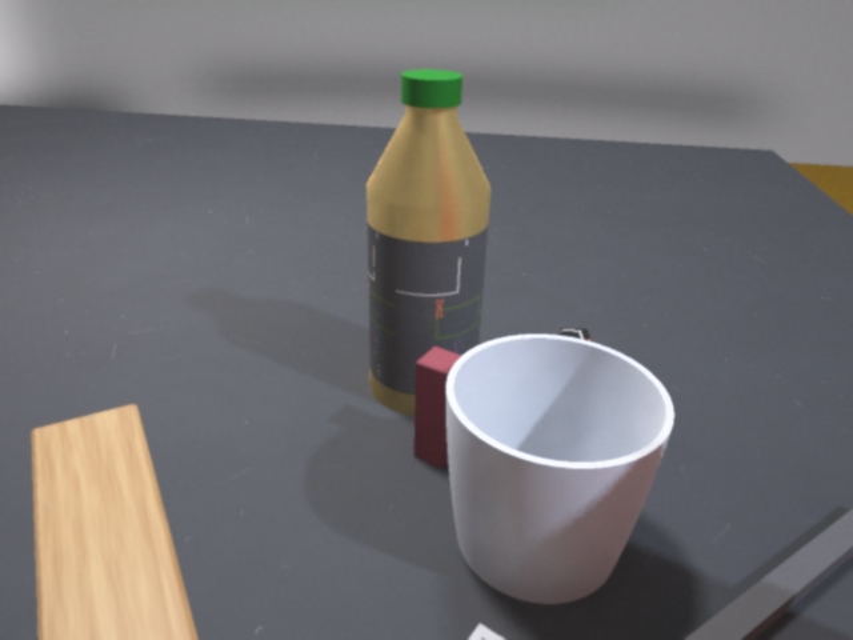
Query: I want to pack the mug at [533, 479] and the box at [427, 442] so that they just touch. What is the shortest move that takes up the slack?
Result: 1.6cm.
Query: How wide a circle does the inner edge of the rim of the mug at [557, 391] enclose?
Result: 8.4cm.
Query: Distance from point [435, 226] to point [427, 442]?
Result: 11.0cm.
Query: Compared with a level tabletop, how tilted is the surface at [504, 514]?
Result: 85°.
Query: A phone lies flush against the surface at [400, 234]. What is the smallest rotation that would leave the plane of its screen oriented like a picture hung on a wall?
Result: 1°.
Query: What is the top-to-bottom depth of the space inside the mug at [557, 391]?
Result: 7.6cm.
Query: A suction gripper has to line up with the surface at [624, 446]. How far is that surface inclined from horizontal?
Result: 84°.
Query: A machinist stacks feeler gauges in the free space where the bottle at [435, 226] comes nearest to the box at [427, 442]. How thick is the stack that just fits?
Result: 2.0cm.
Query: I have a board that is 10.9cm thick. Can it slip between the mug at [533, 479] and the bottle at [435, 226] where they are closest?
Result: No.
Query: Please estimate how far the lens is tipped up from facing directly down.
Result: 60°.
